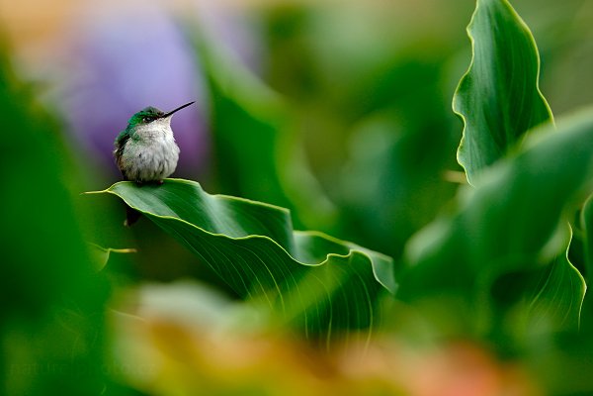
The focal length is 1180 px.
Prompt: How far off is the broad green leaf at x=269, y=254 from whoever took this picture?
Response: about 0.548 meters

